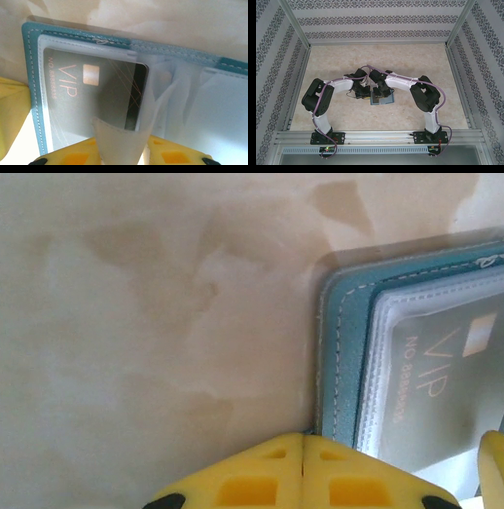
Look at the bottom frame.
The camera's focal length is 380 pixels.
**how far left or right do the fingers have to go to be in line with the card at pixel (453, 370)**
Just about 3.8 centimetres right.

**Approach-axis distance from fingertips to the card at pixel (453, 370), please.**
Around 1.2 centimetres forward.

